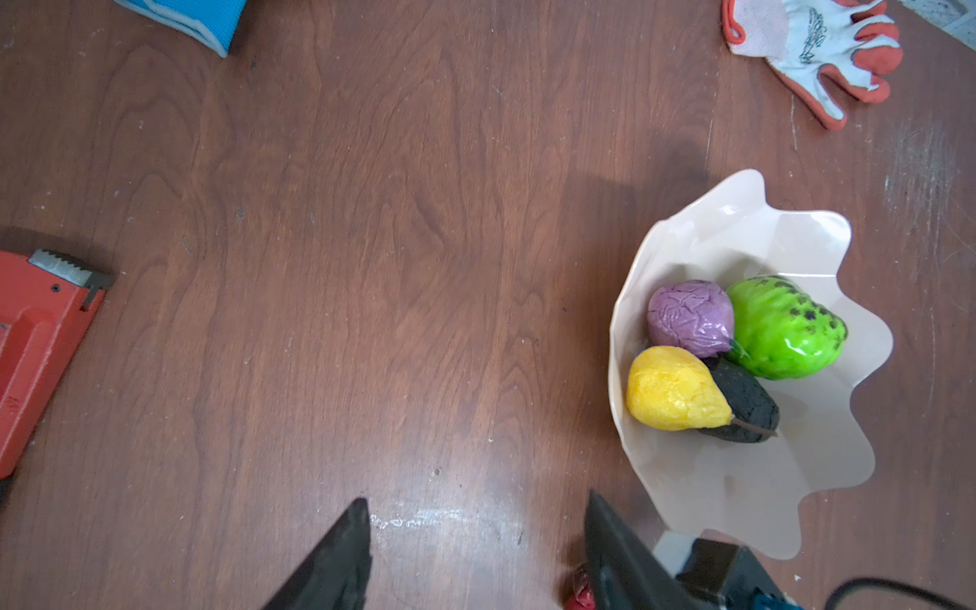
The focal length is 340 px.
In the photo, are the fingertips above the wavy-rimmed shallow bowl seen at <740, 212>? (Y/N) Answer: N.
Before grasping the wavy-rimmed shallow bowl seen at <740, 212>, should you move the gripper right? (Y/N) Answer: Y
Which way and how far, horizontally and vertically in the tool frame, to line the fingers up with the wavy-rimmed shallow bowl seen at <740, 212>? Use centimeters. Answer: Move 20.4 cm right and 3.3 cm up.
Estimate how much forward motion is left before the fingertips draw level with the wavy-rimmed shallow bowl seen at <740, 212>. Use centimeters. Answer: 21.1 cm from the fingertips.
